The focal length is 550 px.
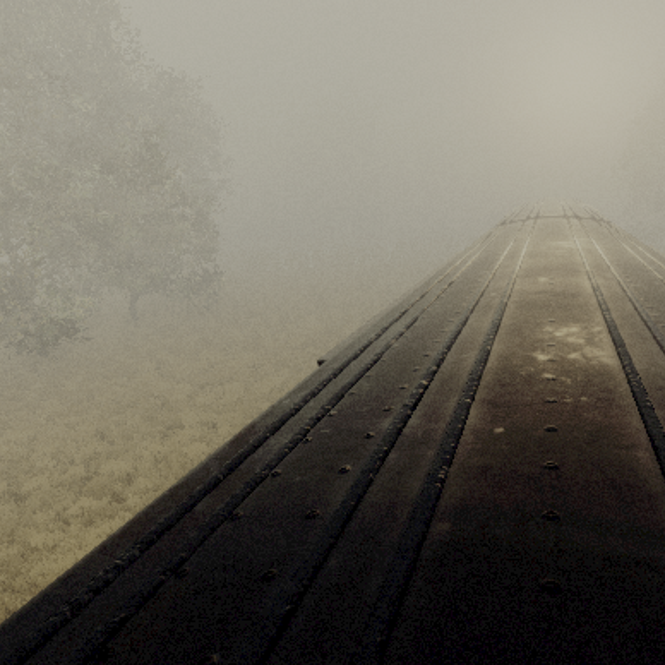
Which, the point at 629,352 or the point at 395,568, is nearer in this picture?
the point at 395,568

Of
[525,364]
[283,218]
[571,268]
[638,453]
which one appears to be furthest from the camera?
[283,218]

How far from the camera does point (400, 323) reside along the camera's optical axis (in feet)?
17.1

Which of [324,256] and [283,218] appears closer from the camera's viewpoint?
[324,256]

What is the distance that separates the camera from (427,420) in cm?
264

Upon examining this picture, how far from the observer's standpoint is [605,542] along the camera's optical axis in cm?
156

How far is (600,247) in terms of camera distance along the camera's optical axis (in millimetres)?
8651

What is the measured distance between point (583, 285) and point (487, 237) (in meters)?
7.67

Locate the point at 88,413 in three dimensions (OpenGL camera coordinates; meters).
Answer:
(-7.91, -2.68, -18.97)

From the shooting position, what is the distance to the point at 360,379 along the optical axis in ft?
11.9

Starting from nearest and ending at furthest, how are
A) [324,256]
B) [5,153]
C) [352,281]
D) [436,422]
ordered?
1. [436,422]
2. [5,153]
3. [352,281]
4. [324,256]

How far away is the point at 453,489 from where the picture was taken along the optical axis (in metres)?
1.96

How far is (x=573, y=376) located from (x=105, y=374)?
22631 millimetres

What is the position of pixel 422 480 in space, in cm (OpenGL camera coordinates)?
(35, -57, -207)

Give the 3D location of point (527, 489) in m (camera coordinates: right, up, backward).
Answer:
(0.69, -0.56, -1.88)

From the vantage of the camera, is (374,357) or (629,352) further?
(374,357)

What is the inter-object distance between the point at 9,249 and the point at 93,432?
1288cm

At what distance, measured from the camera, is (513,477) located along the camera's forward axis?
6.48 ft

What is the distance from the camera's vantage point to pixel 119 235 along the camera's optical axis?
26.5 metres

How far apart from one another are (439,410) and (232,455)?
1.10 metres
